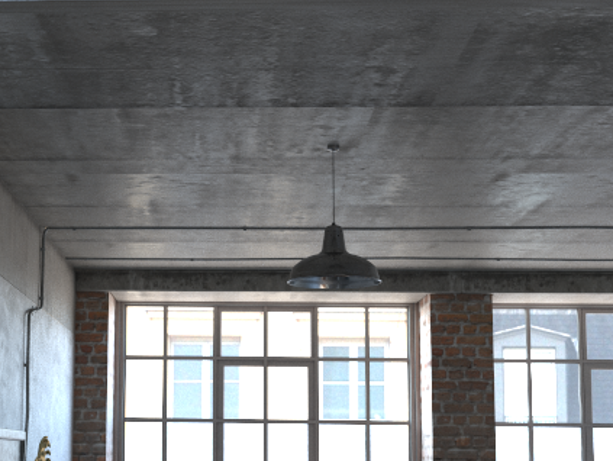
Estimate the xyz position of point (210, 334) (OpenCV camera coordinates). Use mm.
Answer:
(-927, 1005, 12441)

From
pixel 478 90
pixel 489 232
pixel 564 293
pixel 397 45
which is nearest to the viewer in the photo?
pixel 397 45

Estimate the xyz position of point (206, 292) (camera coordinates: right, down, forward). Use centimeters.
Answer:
(-91, 56, 1169)

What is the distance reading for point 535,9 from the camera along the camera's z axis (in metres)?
3.65

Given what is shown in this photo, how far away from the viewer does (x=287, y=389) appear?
40.6 feet

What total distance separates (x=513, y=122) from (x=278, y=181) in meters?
1.80

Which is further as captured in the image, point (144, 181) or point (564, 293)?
point (564, 293)

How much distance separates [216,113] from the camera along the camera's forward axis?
6.42 m

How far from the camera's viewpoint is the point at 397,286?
462 inches

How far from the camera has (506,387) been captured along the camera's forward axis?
12.5 metres

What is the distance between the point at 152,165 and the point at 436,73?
3565 millimetres

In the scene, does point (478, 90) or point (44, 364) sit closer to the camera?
point (478, 90)

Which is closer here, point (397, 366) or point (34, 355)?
point (34, 355)

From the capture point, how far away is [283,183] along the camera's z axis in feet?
26.4

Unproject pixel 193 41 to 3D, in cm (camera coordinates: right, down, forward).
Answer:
(-34, -56, 383)

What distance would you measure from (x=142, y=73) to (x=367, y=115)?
8.23ft

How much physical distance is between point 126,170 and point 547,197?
2.78 m

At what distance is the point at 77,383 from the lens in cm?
1151

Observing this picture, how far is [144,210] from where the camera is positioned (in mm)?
8881

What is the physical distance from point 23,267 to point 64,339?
2264 millimetres

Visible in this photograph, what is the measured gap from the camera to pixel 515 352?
41.3 ft

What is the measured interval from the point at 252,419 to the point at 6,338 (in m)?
4.67

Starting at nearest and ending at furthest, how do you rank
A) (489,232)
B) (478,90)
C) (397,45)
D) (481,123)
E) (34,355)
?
(397,45) < (478,90) < (481,123) < (34,355) < (489,232)
